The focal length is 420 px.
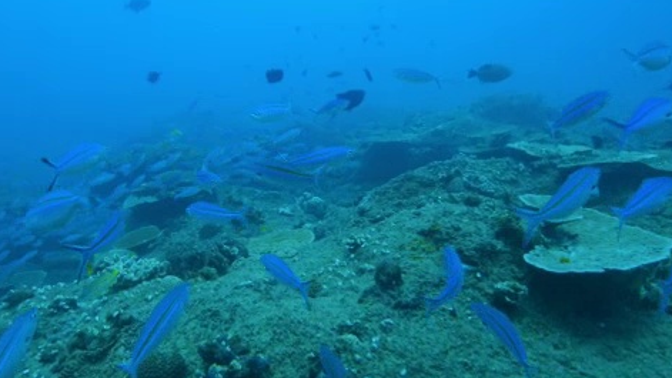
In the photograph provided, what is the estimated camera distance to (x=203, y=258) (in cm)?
636

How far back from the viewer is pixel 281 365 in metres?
3.80

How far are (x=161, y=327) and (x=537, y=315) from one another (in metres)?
3.88

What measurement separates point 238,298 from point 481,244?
2.94 metres

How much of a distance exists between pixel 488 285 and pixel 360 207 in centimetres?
296

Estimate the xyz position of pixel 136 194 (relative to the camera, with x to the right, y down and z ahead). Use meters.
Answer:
(-5.52, 0.17, 11.03)

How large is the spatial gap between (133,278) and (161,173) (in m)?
7.08

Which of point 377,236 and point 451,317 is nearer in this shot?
point 451,317

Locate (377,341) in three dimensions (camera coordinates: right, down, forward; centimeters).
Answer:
(38, 149, 415)

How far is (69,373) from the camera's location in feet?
13.1

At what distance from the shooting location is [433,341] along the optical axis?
166 inches

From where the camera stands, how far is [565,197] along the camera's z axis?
13.1ft

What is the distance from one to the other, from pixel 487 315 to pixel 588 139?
11871mm

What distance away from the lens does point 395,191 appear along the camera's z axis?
24.7 feet

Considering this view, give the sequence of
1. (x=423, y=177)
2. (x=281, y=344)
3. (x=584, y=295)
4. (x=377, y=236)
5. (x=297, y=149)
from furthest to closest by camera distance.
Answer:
(x=297, y=149)
(x=423, y=177)
(x=377, y=236)
(x=584, y=295)
(x=281, y=344)

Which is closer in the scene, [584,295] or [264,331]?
[264,331]

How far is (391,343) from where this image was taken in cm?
417

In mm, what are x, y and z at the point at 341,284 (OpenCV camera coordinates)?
(47, 1187, 5242)

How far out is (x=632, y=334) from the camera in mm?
4722

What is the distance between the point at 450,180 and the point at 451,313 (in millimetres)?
3739

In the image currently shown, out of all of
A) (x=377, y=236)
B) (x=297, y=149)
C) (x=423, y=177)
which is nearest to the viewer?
(x=377, y=236)

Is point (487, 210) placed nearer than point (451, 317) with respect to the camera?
No

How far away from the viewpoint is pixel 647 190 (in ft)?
15.6
